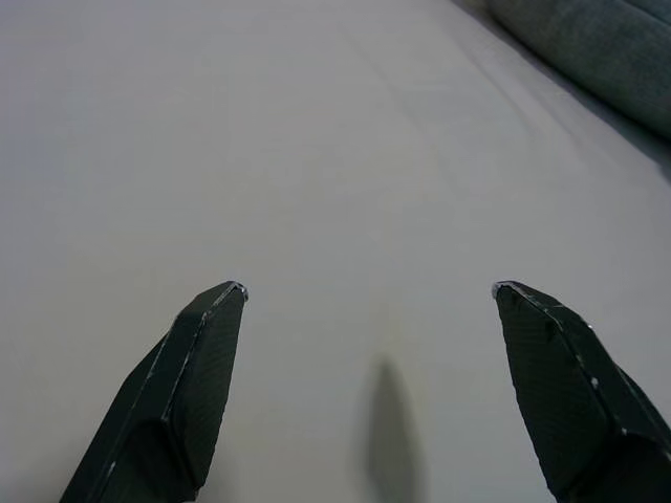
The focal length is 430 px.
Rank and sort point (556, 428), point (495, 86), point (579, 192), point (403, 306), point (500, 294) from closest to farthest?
point (556, 428), point (500, 294), point (403, 306), point (579, 192), point (495, 86)

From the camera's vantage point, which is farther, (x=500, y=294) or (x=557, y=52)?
(x=557, y=52)

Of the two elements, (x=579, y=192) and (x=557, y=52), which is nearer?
(x=579, y=192)

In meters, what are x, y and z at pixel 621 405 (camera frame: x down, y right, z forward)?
(0.024, 0.044, 0.066)

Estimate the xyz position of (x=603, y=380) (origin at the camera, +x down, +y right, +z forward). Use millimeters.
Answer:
(22, 43, 69)

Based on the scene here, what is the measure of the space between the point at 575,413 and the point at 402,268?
0.122 metres

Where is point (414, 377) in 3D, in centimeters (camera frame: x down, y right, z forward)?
(4.7, 2.8, 15.6)

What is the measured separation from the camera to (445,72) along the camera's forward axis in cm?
34.2

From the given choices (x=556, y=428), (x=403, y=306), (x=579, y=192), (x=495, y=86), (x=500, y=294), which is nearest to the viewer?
(x=556, y=428)

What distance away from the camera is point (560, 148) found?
11.43 inches

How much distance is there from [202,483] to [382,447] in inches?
3.09

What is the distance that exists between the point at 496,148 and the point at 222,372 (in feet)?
0.805

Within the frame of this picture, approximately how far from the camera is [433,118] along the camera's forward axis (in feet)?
0.954

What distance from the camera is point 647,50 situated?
12.39 inches

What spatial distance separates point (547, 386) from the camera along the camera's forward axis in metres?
0.080

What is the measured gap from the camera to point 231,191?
0.215m

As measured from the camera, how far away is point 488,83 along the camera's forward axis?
340 millimetres

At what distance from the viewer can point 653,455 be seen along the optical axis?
2.43 inches

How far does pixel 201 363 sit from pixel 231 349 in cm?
2.0

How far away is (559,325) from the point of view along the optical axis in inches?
3.14

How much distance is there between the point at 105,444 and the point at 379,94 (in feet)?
0.938

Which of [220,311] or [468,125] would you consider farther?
[468,125]

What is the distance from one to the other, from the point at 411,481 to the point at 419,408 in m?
0.024
